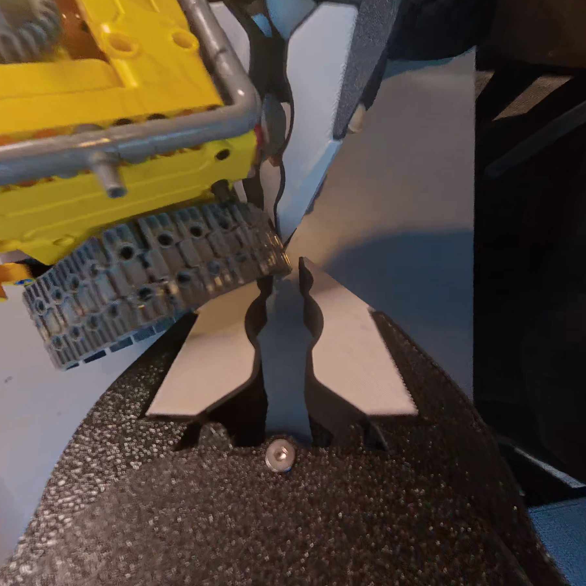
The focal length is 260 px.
[request] How far does the spot at pixel <403, 36> lie from the point of view of this shot?
A: 14.4 inches
B: 4.0 inches
C: 2.1 inches
D: 7.6 inches
[reply] D: 7.6 inches
[request] Where along the depth axis is the spot at pixel <365, 40>, counting from the camera?
A: 1.8 inches
B: 3.6 inches
[reply] B: 3.6 inches
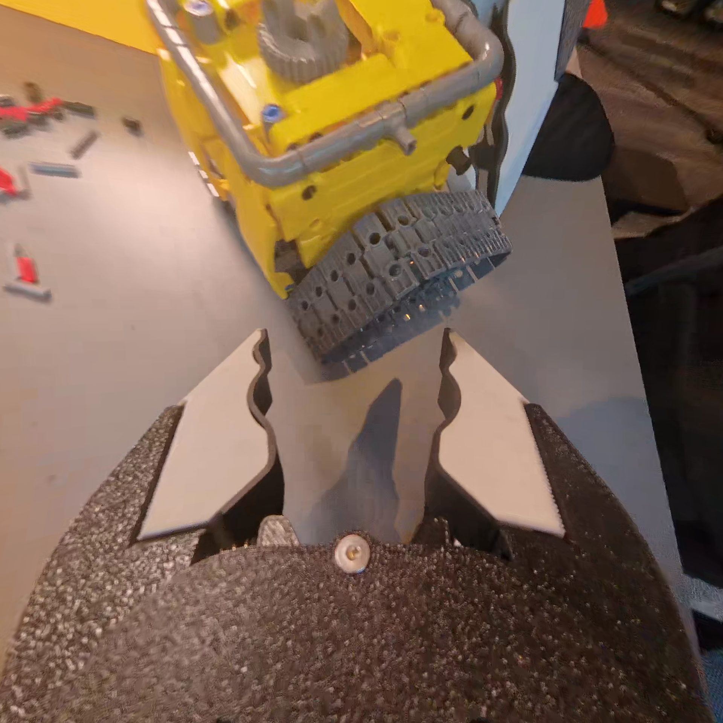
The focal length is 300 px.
[request] How far does the spot at pixel <67, 418> lie from the point of view of this shot?
A: 12.4 inches
B: 6.1 inches
[reply] B: 6.1 inches
[request] Where along the depth axis is the spot at pixel <426, 439>, counting from the camera?
A: 23.5 inches
B: 4.1 inches
C: 13.2 inches
D: 7.4 inches
[reply] D: 7.4 inches
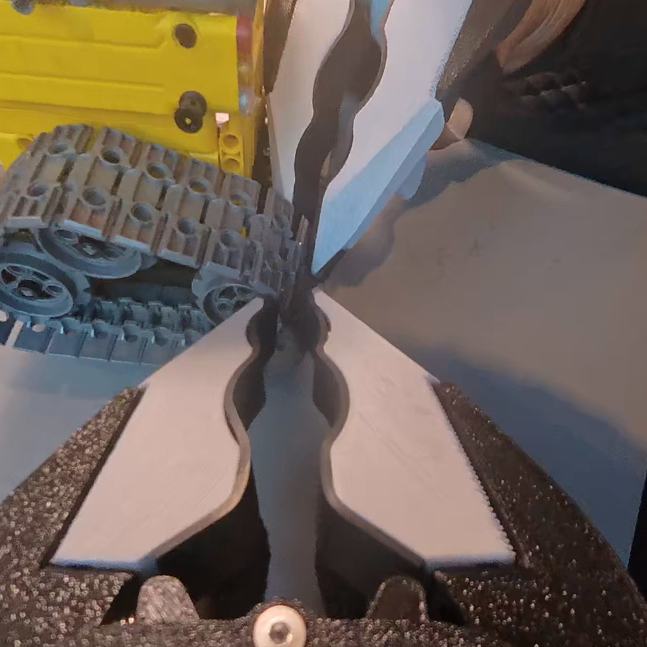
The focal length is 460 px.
[request] How far does the spot at pixel <323, 406> lie from the point of view of this shot?
A: 7.9 inches
B: 4.4 inches
[reply] B: 4.4 inches
[request] Where along the depth axis is the spot at pixel <336, 567>, counting from the camera?
A: 1.8 inches
B: 3.0 inches
[reply] B: 3.0 inches
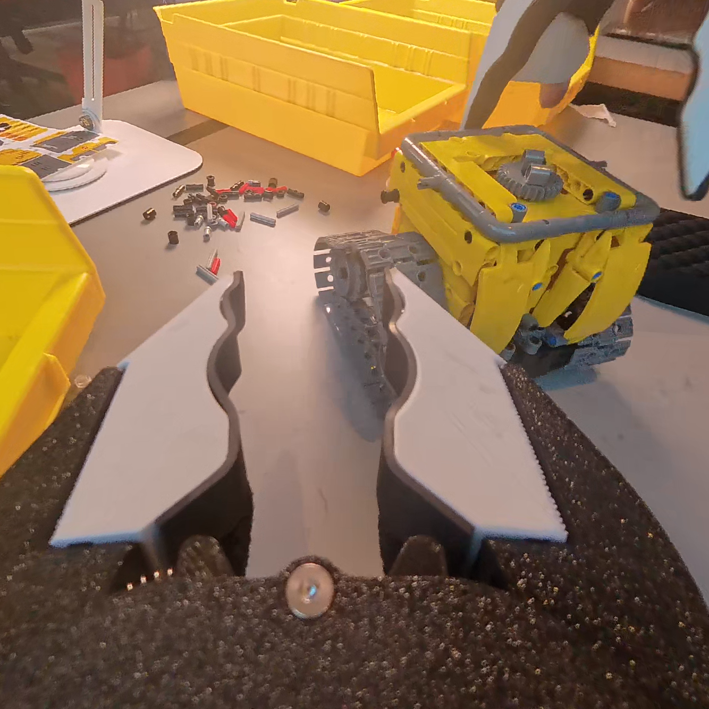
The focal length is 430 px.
[request] How far does the spot at pixel <355, 450> lie from the point of view of this shot?
A: 8.9 inches
B: 2.6 inches
C: 1.4 inches
D: 4.8 inches
[reply] A: 8.9 inches
[request] Where along the depth axis is the spot at pixel <155, 315>, counting from the camera?
A: 10.5 inches
B: 16.3 inches
C: 25.1 inches
[reply] A: 10.5 inches
